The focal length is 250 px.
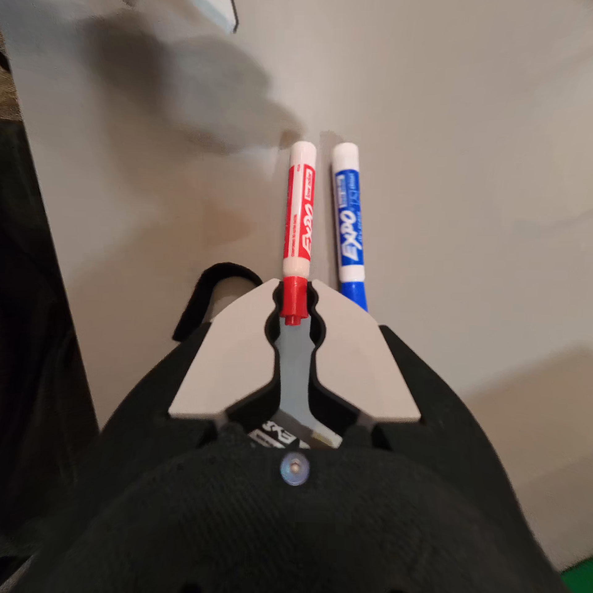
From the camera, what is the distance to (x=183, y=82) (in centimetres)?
18.0

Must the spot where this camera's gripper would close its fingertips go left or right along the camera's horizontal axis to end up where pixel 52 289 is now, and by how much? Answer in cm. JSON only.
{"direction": "left", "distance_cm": 24.8}

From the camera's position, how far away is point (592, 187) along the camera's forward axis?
0.193 metres

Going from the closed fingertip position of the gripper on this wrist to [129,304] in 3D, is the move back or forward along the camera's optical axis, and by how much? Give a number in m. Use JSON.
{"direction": "forward", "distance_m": 0.025}

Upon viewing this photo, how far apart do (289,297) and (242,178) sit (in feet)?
0.329

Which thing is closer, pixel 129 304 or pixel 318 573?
pixel 318 573

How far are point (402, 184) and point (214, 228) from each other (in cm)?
14.3

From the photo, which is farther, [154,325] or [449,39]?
[449,39]

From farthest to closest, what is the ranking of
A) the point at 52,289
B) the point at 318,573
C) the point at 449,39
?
the point at 52,289 → the point at 449,39 → the point at 318,573

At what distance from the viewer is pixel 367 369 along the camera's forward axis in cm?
7.8

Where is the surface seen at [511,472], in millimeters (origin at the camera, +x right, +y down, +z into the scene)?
(154, 126, 178)

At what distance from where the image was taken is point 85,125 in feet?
0.574

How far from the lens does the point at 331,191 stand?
18.3cm

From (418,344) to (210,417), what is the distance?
0.527 ft

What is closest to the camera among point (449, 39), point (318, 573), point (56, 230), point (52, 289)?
point (318, 573)

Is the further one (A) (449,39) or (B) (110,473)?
(A) (449,39)

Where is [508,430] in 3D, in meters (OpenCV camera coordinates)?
(0.153, 0.096, 0.179)

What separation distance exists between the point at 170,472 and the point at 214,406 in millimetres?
18

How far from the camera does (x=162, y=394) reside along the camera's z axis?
0.225 feet

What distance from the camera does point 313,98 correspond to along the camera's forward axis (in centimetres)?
18.5

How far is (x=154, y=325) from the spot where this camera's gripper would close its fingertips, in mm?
104

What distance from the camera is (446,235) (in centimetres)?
18.5

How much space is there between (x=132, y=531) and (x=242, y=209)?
0.171 meters

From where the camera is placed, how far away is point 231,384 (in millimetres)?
72

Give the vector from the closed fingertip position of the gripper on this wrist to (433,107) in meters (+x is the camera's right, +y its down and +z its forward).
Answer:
(0.105, -0.137, 0.044)

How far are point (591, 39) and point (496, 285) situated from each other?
0.216 meters

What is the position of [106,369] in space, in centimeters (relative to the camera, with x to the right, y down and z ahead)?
(-12.8, 4.9, 16.8)
